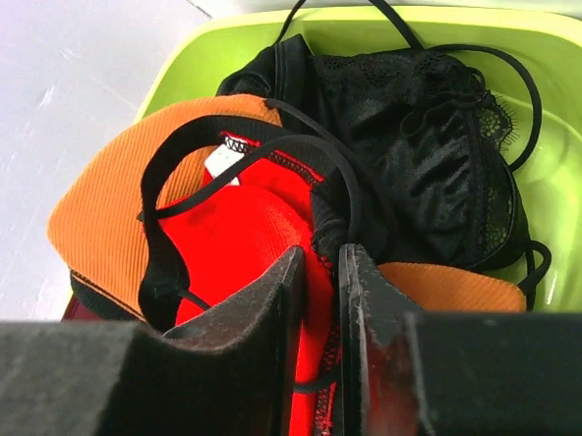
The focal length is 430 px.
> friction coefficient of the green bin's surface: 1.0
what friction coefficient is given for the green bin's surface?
1.0
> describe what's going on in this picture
a dark gripper is reaching over a bright green bin with soft fabric items piled inside. there's a red and orange piece with black straps, and a black piece with mesh and thin cords behind it. a pale grey surface shows outside the bin at the upper left.
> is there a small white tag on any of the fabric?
yes, there's a small white tag on the red fabric.
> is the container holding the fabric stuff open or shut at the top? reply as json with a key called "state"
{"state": "open"}
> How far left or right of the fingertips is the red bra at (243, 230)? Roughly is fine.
left 3 centimeters
